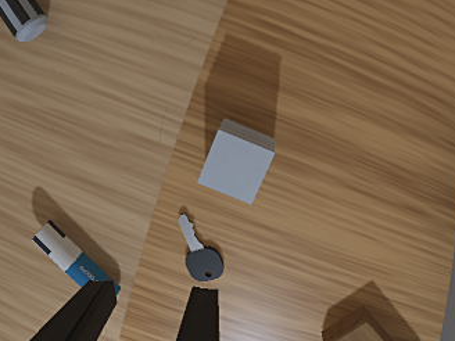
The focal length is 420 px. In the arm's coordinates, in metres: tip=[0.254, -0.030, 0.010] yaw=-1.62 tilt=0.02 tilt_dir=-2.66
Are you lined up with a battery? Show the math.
Battery: at (70, 255)
Going straight down, the gripper lands at: (206, 170)
Error right in the picture ≈ -0.092 m
Error up in the picture ≈ -0.063 m
Picture right, in the arm's axes = (cos(yaw), sin(yaw)) = (cos(-1.62), sin(-1.62)) = (-0.049, -0.999)
Picture up, in the arm's axes = (-sin(yaw), cos(yaw)) = (0.999, -0.049)
Move = error right × picture right + error up × picture up = -0.092 × (-0.049, -0.999) + (-0.063) × (0.999, -0.049) = (-0.058, 0.095) m
Target = tip + move = (0.254, -0.030) + (-0.058, 0.095) = (0.196, 0.065) m
Distance to move = √((-0.058)² + 0.095²) = 0.111 m
Lined up (within 0.02 m)? 0.111 ≥ 0.02, so no
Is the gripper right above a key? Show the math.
Key: at (200, 254)
Going straight down, the gripper lands at: (206, 170)
Error right in the picture ≈ -0.010 m
Error up in the picture ≈ -0.063 m
Picture right, in the arm's axes = (cos(yaw), sin(yaw)) = (cos(-1.62), sin(-1.62)) = (-0.049, -0.999)
Picture up, in the arm's axes = (-sin(yaw), cos(yaw)) = (0.999, -0.049)
Move = error right × picture right + error up × picture up = -0.010 × (-0.049, -0.999) + (-0.063) × (0.999, -0.049) = (-0.062, 0.013) m
Target = tip + move = (0.254, -0.030) + (-0.062, 0.013) = (0.192, -0.017) m
Distance to move = √((-0.062)² + 0.013²) = 0.063 m
Lined up (within 0.02 m)? 0.063 ≥ 0.02, so no
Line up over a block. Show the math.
Block: at (237, 161)
Going straight down, the gripper lands at: (206, 170)
Error right in the picture ≈ 0.016 m
Error up in the picture ≈ 0.005 m
Picture right, in the arm's axes = (cos(yaw), sin(yaw)) = (cos(-1.62), sin(-1.62)) = (-0.049, -0.999)
Picture up, in the arm's axes = (-sin(yaw), cos(yaw)) = (0.999, -0.049)
Move = error right × picture right + error up × picture up = 0.016 × (-0.049, -0.999) + 0.005 × (0.999, -0.049) = (0.004, -0.016) m
Target = tip + move = (0.254, -0.030) + (0.004, -0.016) = (0.258, -0.046) m
Distance to move = √(0.004² + (-0.016)²) = 0.016 m
Lined up already (within 0.02 m)? 0.016 < 0.02, so yes
